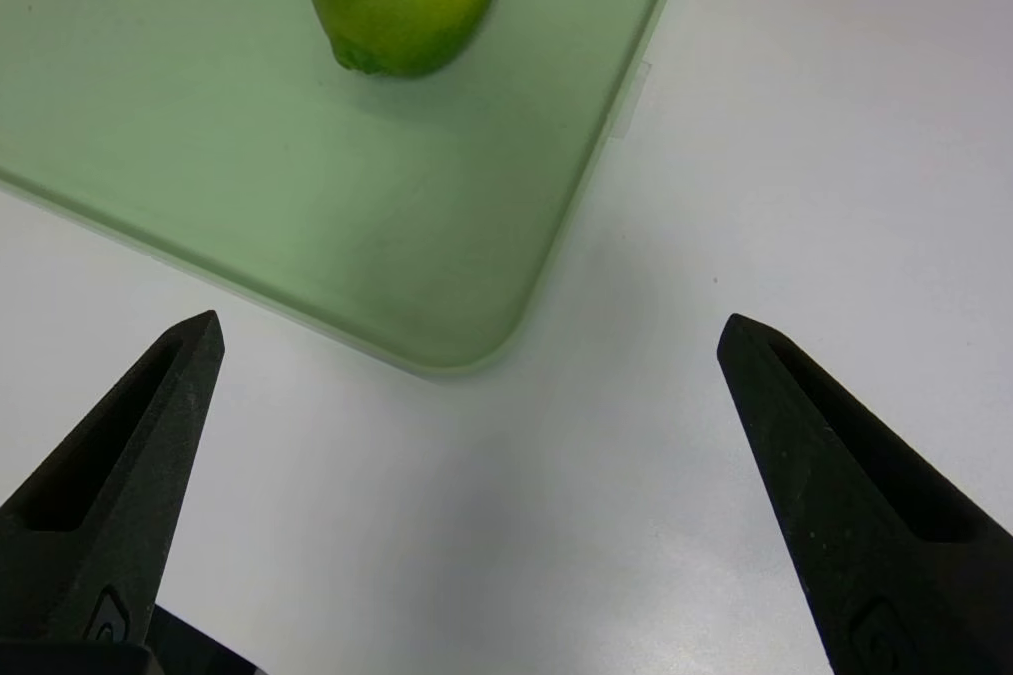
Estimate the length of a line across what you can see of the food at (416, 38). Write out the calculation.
True size ≈ 5.1 cm
Opposite edges: (329, 38), (470, 38)
Size in pixels = 470 − 329 = 141 px
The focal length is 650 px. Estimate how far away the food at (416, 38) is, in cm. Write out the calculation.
Distance = focal length × true size ÷ size in pixels = 650 × 5.1 ÷ 141 = 23.5 cm
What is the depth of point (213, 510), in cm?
27.9
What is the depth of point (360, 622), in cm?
25.9
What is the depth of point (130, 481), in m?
0.080
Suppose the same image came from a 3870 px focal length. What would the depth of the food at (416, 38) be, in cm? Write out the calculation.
Distance = focal length × true size ÷ size in pixels = 3870 × 5.1 ÷ 141 = 140.0 cm
